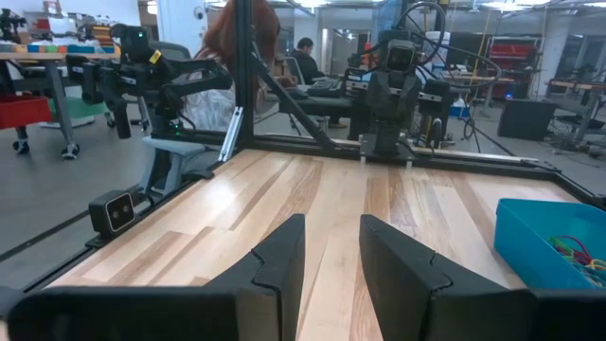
Input: Estimate how far from the lens pixel column 157, row 228 is.
Output: ~43.5 cm
Input: How far does pixel column 19, row 234 lie from the point of view of this shot?
Output: ~183.7 cm
Input: distance camera pixel column 418, row 59
Output: ~56.8 cm
Input: How far is pixel column 369, row 299 from me, looking through this camera?
Output: ~32.6 cm
Input: Tell me the distance between the camera and pixel column 55, row 197.
Output: ~228.6 cm
Input: Distance to pixel column 407, row 219 exceeds distance to pixel column 588, row 265 by how much?
Output: ~12.4 cm
